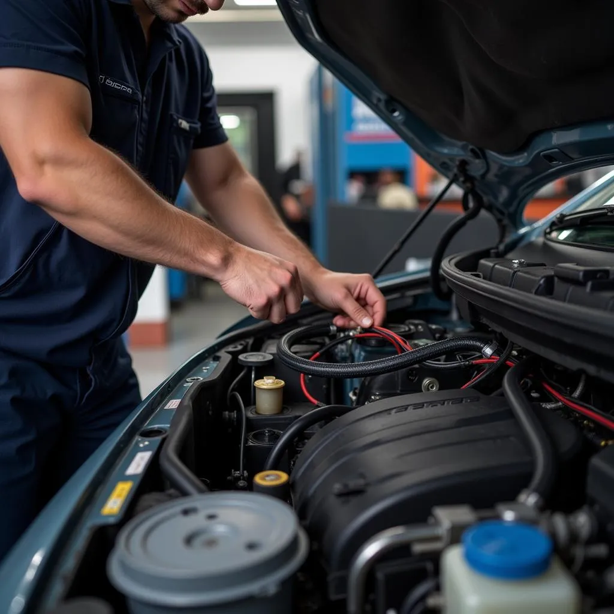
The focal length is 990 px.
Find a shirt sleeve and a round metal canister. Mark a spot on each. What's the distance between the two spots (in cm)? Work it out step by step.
Shirt sleeve: pixel (208, 110), depth: about 210.5 cm
Round metal canister: pixel (270, 395), depth: about 159.7 cm
Difference across the image: about 57.9 cm
Depth difference = 210.5 - 159.7 = 50.8 cm
Straight-line distance = sqrt(difference across the image^2 + depth difference^2) = sqrt(57.9^2 + 50.8^2) = 77.0 cm
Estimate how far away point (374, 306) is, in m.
1.856
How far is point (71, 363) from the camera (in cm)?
176.2
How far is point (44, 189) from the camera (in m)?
1.469
